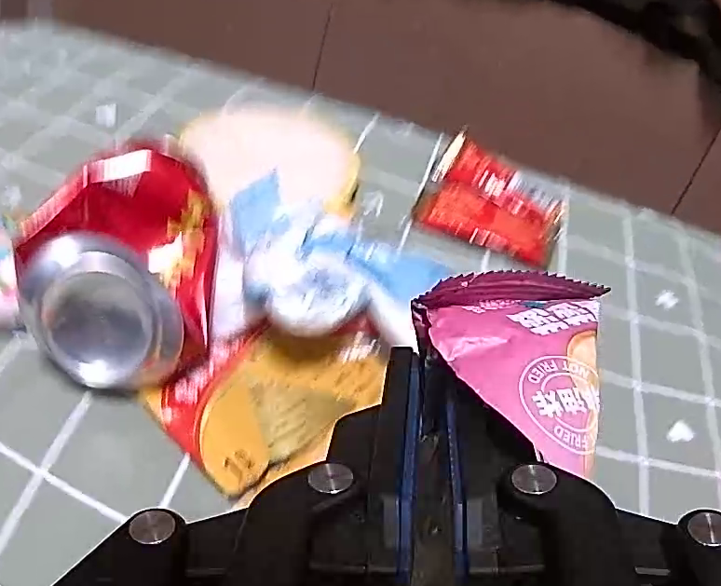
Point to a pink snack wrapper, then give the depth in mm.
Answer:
[533, 377], 96 mm

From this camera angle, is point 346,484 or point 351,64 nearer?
point 346,484

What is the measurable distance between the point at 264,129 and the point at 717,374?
30.9cm

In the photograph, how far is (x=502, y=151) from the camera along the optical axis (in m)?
0.60

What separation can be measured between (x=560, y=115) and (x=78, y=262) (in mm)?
502

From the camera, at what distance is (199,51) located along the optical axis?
0.68m

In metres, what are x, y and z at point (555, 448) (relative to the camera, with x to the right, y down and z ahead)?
(0.031, 0.026, 0.087)

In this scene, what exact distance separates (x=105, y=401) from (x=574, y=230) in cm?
29.1

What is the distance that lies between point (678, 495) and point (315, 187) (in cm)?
24.6

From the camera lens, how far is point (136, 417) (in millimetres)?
213

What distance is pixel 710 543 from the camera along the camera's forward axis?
62 millimetres

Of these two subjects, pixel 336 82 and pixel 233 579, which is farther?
pixel 336 82

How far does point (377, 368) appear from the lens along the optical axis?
0.26m

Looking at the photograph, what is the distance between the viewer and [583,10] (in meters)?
0.47

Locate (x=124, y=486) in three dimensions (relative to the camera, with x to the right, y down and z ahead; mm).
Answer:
(-88, 74, 193)

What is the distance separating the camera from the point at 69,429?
7.93 inches

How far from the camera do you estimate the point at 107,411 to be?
0.695 ft

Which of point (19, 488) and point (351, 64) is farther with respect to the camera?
point (351, 64)
